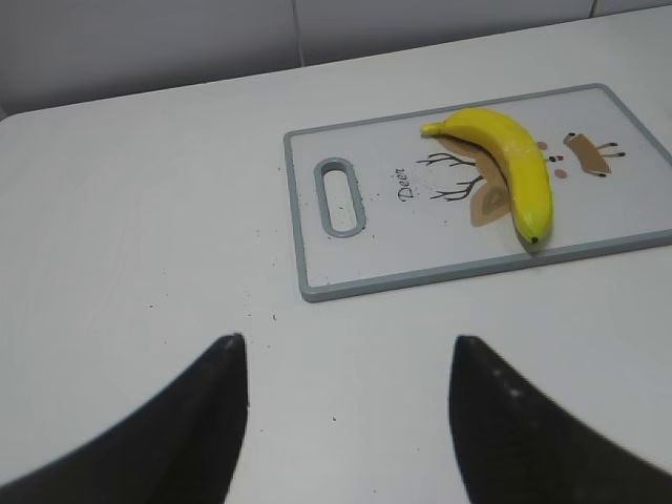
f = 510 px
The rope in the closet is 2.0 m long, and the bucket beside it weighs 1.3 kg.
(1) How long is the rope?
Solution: 2.0 m
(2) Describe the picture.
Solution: A yellow banana lies on a grey-rimmed white cutting board with a deer design, on a white table, with two blurry dark gripper fingers in the foreground.
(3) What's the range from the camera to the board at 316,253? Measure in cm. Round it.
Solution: 44cm.
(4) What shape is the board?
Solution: Rectangular with rounded corners
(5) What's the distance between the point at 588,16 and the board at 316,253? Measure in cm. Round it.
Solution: 52cm.
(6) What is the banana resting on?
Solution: The banana is on a white cutting board with a grey rim.
